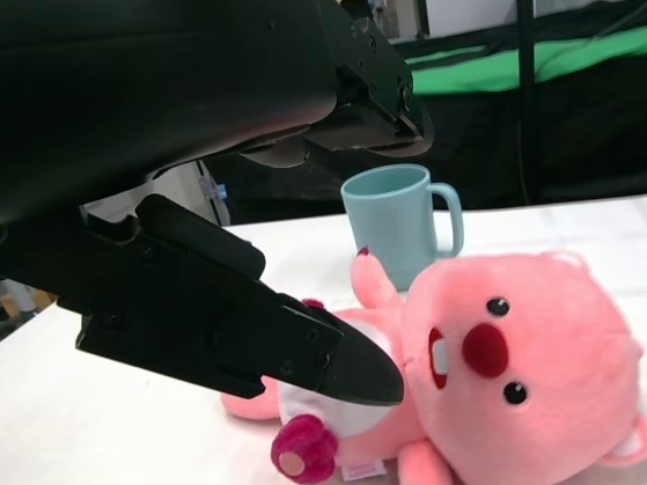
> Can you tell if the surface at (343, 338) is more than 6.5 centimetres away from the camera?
yep
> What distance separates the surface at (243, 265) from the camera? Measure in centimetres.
approx. 10 centimetres
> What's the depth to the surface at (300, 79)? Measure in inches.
approx. 3 inches
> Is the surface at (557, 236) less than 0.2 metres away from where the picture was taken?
nope
